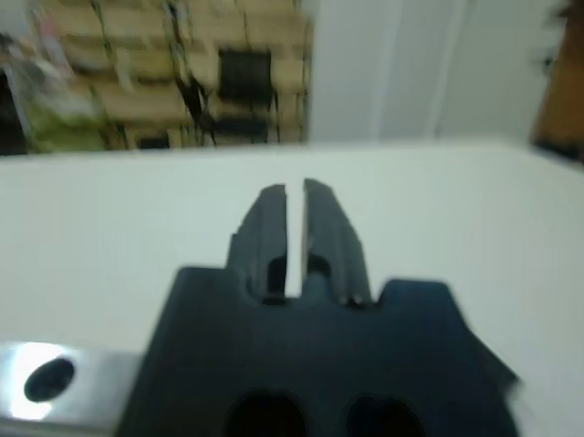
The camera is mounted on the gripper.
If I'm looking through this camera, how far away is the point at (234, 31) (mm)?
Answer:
Depth: 2566 millimeters.
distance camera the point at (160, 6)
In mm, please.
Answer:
2508 millimeters.
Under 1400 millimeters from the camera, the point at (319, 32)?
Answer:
nope
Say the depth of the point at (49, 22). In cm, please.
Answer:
Roughly 224.7 centimeters from the viewpoint.
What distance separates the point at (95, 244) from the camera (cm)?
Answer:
The depth is 35.9 centimeters.
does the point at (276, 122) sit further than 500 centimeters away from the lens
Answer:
nope
